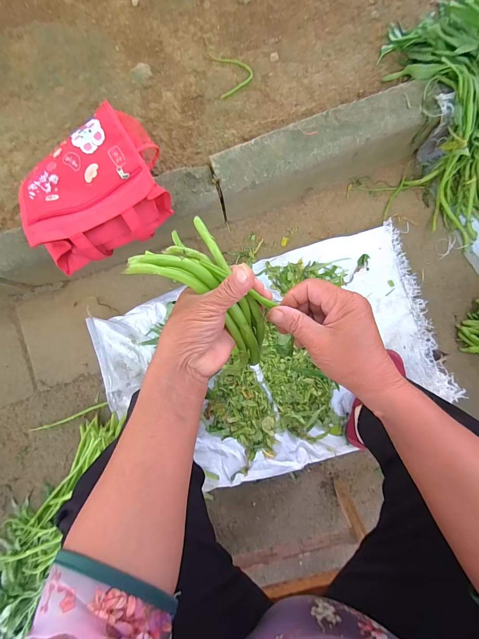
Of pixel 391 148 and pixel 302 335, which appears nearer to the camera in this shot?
pixel 302 335

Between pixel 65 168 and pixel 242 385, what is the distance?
0.574 metres

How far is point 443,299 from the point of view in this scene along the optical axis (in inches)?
28.14

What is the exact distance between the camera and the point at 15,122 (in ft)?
2.160

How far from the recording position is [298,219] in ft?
2.425

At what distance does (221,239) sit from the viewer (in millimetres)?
740

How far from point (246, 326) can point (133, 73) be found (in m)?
0.712

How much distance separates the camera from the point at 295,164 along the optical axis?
607 mm

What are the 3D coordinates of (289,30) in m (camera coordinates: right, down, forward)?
(0.111, -0.645, 0.660)

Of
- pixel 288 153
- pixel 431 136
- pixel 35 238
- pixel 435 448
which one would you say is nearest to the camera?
pixel 435 448

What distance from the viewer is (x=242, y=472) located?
67.8cm

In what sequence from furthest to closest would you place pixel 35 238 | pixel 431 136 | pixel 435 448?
1. pixel 431 136
2. pixel 35 238
3. pixel 435 448

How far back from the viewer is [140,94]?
2.163 feet

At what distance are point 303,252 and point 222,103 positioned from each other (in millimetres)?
374

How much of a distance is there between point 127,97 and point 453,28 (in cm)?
66.5

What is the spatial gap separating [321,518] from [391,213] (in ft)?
2.448

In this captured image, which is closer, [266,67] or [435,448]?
[435,448]

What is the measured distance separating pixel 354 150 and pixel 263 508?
82.0 centimetres

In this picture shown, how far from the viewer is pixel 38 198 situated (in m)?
0.554

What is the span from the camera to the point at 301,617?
0.289 meters

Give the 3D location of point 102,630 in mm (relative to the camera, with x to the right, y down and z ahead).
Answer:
(-90, 203, 193)

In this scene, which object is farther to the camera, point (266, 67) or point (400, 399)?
point (266, 67)

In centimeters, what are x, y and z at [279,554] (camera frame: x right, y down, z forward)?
(7.8, 46.4, 58.3)
